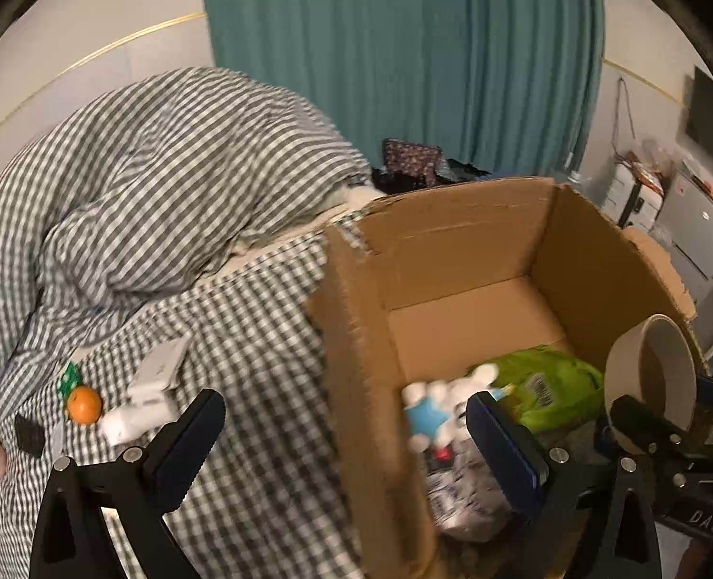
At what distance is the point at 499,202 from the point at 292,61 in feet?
4.330

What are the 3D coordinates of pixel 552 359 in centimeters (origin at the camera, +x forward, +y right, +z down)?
(19.6, 16.0, 5.4)

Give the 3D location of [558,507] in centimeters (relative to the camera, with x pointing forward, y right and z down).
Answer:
(4.2, 4.8, 5.0)

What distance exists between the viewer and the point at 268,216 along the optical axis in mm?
424

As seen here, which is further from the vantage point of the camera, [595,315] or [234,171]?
[234,171]

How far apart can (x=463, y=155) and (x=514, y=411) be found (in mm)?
2247

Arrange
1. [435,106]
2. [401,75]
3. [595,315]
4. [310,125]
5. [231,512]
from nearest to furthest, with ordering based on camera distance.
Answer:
[231,512]
[595,315]
[310,125]
[401,75]
[435,106]

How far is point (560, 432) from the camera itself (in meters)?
0.153

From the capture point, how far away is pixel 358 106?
1440 mm

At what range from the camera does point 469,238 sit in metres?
0.289

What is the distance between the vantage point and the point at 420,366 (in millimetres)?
294

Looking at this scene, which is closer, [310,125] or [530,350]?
[530,350]

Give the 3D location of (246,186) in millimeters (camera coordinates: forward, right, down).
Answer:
(389, -158, -152)

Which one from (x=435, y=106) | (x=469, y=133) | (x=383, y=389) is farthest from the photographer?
(x=469, y=133)

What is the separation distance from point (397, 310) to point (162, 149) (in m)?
0.383

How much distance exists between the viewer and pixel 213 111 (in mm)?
340

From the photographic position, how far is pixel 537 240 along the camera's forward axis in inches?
12.06

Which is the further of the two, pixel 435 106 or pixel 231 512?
pixel 435 106

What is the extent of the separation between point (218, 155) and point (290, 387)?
324 mm

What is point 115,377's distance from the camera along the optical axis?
0.300 metres

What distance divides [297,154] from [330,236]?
246mm

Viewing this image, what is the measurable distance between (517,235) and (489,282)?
0.076 metres

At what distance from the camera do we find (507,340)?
0.978 feet
